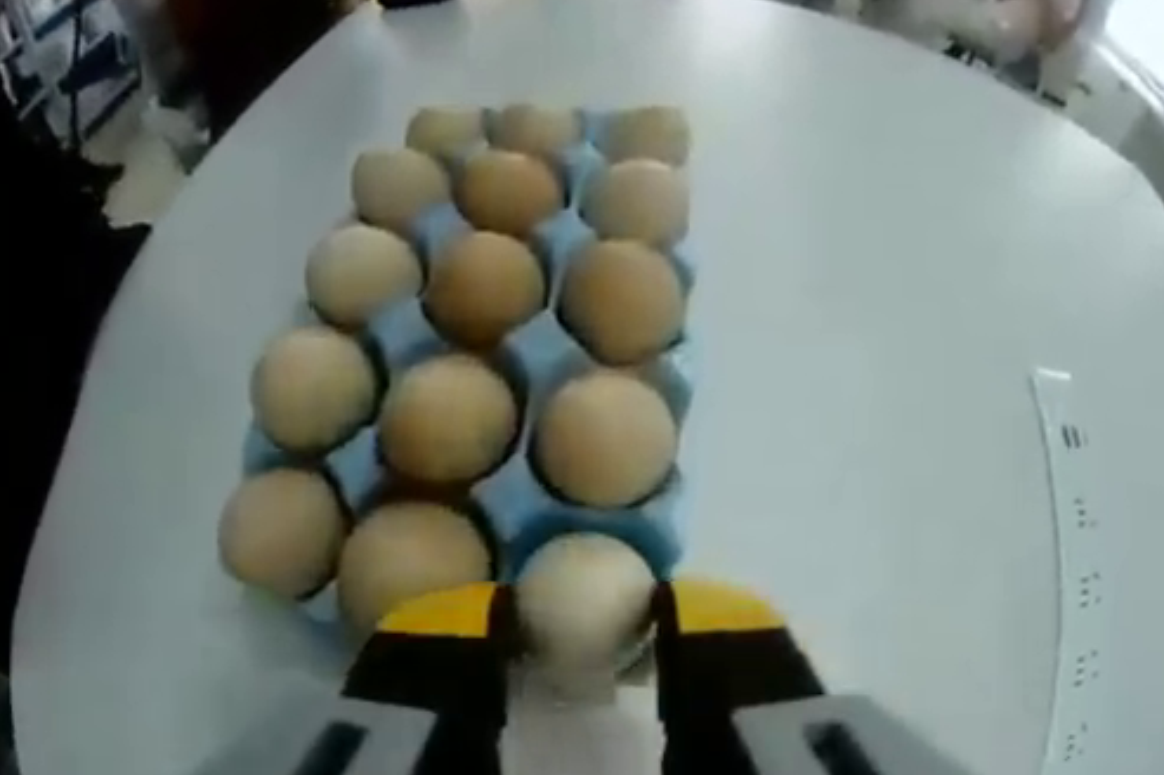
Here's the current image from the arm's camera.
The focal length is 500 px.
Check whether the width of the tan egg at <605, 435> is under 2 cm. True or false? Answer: false
